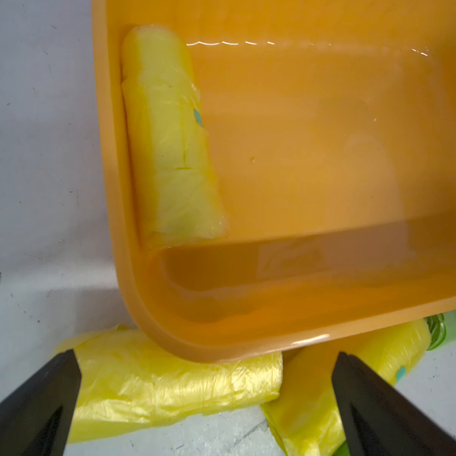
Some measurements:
To center the yellow roll at x=173, y=379 on the tool axis, the gripper moves 0.025 m left and 0.050 m down.
Projected onto the approach axis, the distance from the fingertips to the yellow roll at x=173, y=379 comes to 0.030 m.
